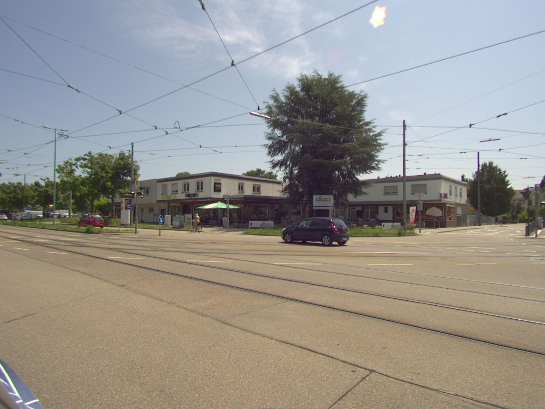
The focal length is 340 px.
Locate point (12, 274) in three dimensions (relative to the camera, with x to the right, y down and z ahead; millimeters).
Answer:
(-5997, 1573, 7859)

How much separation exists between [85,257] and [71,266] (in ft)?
7.92

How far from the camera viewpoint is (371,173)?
39.2m

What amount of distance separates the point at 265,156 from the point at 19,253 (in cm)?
3251

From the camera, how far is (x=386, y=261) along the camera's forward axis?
10.8 m

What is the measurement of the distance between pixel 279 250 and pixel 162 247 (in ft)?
18.5

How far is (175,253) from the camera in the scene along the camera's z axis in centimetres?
1349

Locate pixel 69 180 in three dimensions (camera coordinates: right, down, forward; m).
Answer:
(-30.73, -3.62, 51.62)

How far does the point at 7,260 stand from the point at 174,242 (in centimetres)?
904

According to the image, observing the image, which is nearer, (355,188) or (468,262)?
(468,262)

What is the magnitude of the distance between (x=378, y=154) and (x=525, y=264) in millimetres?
27473

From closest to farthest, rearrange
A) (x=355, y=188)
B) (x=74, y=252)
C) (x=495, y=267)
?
(x=495, y=267) → (x=74, y=252) → (x=355, y=188)

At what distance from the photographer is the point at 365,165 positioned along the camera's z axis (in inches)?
1455

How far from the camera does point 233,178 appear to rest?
156 ft

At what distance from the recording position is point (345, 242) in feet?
54.7

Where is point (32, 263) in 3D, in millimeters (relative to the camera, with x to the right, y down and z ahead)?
(-6770, 1632, 9631)

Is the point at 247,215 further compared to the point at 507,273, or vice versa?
the point at 247,215

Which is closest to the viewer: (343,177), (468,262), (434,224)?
(468,262)

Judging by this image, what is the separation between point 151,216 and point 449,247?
168 ft

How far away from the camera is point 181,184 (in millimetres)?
49167

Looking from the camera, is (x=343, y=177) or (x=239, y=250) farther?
(x=343, y=177)

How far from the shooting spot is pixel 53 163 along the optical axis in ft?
116

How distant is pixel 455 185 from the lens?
50816 mm
